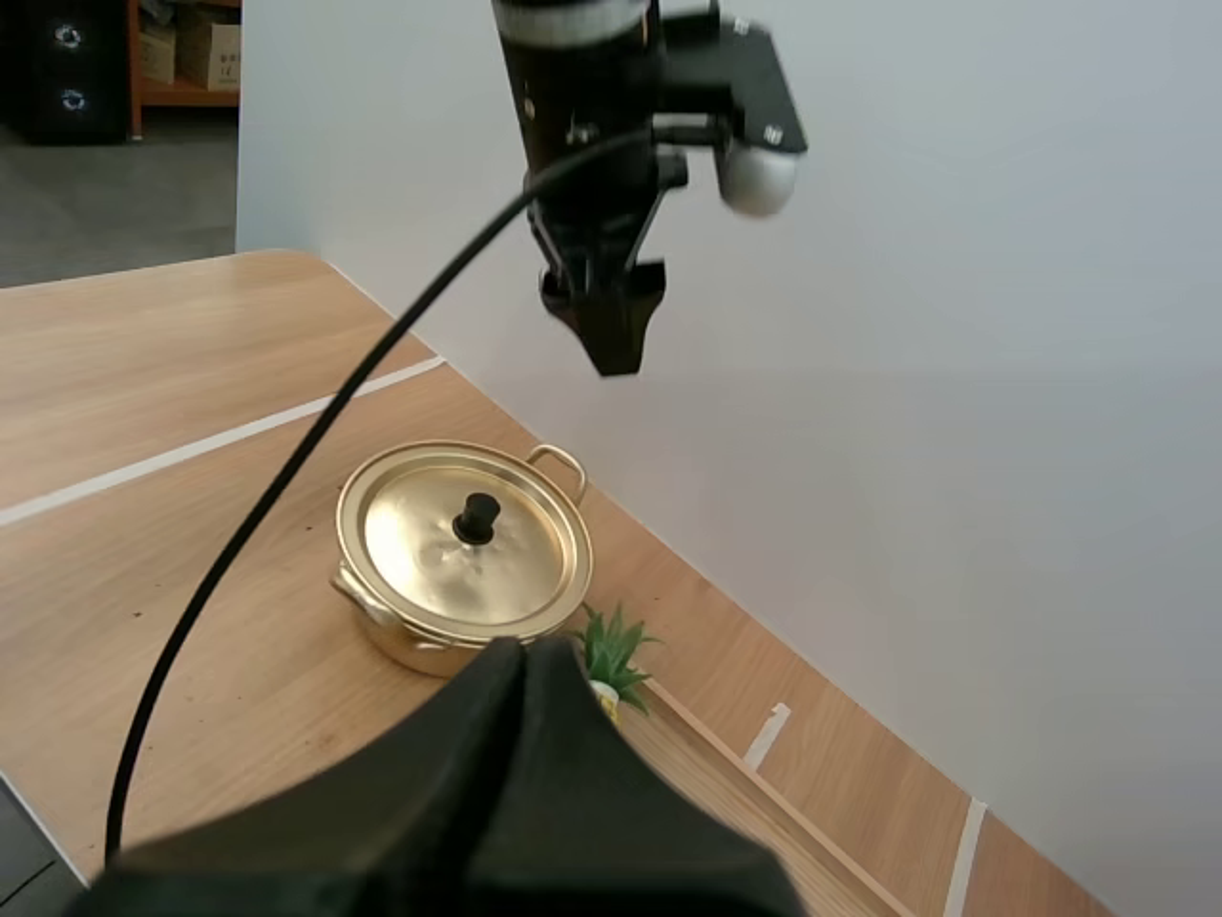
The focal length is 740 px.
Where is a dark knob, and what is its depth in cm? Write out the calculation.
Position in the image: (472, 524)
Endpoints: (466, 541), (489, 495)
Size in pixels = √((489 - 466)² + (541 - 495)²) = 51 px
Real size ≈ 3.3 cm
Distance = focal length · real size / size in pixels = 740 · 3.3 / 51 = 47.9 cm
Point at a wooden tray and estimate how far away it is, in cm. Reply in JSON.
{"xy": [680, 749], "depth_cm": 50.6}
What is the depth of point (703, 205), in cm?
53.1
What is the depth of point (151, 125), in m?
2.294
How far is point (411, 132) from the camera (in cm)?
65.5
